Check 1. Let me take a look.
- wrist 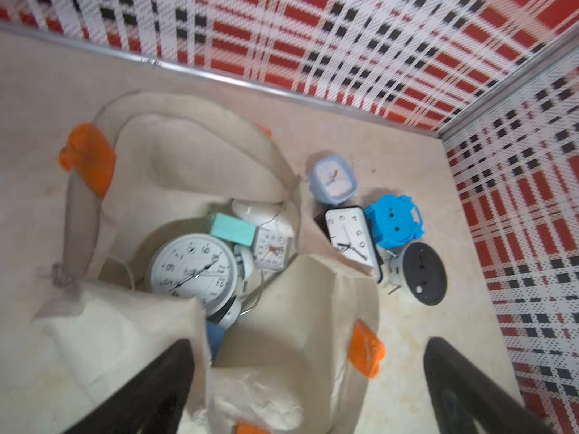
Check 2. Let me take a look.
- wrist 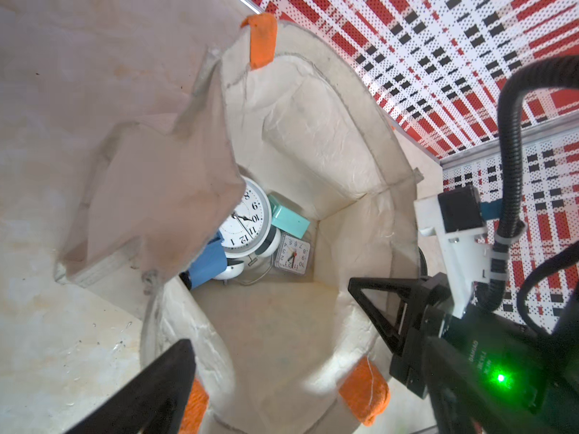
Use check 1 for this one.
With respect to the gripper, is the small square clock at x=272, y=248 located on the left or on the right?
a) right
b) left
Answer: b
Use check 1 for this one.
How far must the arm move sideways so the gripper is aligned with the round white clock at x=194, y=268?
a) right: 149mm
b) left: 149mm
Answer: b
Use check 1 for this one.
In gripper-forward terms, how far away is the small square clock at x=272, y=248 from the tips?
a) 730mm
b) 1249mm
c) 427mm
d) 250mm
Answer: d
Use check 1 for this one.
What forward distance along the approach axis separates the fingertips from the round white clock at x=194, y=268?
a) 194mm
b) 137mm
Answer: a
